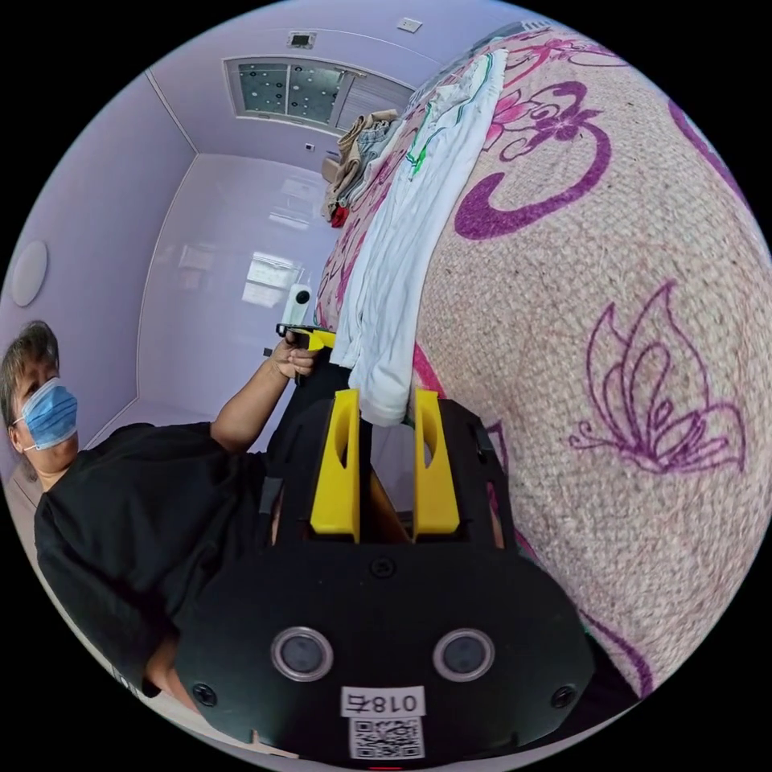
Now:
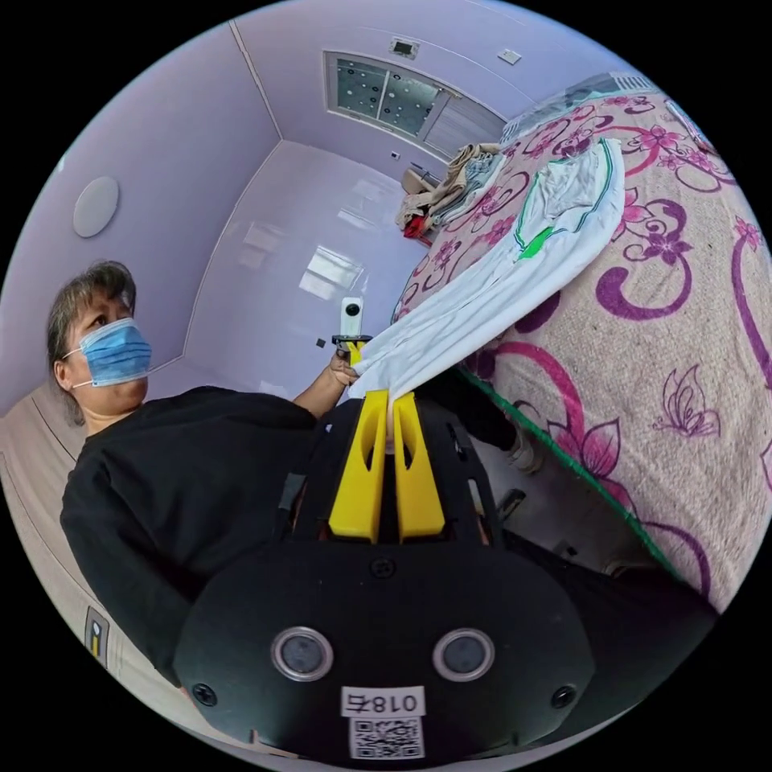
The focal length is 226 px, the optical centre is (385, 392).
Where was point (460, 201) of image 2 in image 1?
[360, 177]
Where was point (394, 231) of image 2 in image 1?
[322, 223]
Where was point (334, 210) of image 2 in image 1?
[264, 214]
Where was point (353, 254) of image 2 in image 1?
[290, 255]
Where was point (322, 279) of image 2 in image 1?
[265, 286]
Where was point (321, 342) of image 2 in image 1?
[267, 352]
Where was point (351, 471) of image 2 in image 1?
moved
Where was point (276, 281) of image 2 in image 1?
[215, 298]
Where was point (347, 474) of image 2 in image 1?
moved
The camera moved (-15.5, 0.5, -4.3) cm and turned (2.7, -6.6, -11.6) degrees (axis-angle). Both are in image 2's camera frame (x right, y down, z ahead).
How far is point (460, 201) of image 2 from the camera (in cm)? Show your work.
Same point in image 1: (360, 177)
Lens distortion: too large to triangulate
Depth by eye ≈ 70.0 cm
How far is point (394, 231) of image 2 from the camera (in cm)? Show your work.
Same point in image 1: (322, 223)
Lens distortion: too large to triangulate
Depth by eye ≈ 234.1 cm
